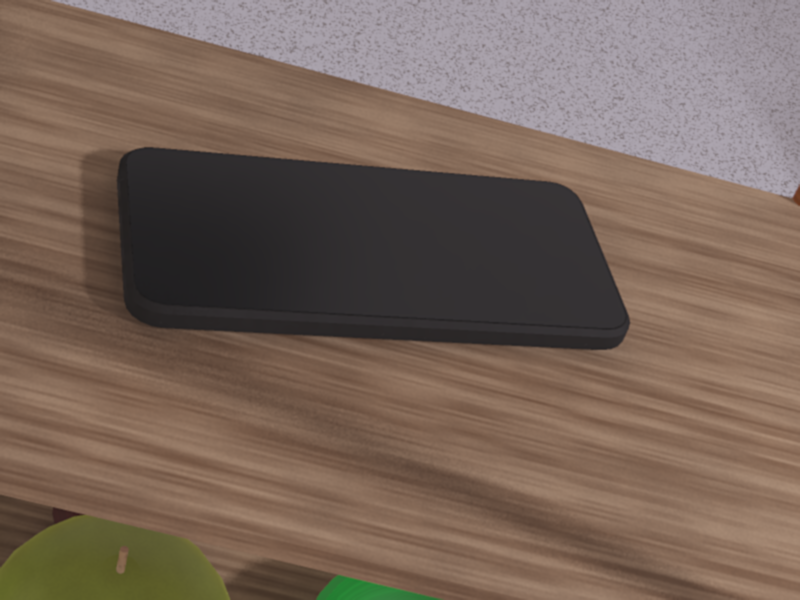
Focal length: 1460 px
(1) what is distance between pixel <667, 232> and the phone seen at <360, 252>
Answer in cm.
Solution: 11.2 centimeters.
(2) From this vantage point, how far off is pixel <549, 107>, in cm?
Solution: 202.2 centimeters.
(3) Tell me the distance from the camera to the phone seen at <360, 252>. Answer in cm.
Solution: 40.5 centimeters.
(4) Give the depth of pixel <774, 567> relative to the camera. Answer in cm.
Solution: 36.7 centimeters.
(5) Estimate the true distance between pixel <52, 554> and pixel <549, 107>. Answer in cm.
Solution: 164.8 centimeters.
